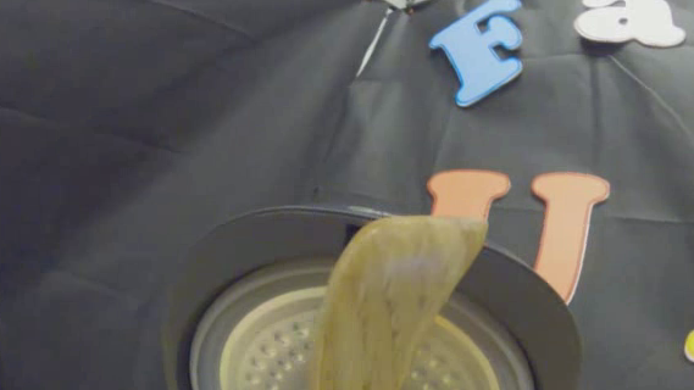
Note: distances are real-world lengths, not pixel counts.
Distance (point (96, 32), point (112, 326)) - 75.9 cm
farther item, point (410, 283) vs point (536, 232) - point (536, 232)
point (112, 326) depth (from camera) - 65.7 cm
nearest to cam (point (312, 170)|point (22, 318)) - point (22, 318)
distance from camera to point (96, 32) - 74.2 cm
point (327, 110) distance from viewpoint - 94.9 cm
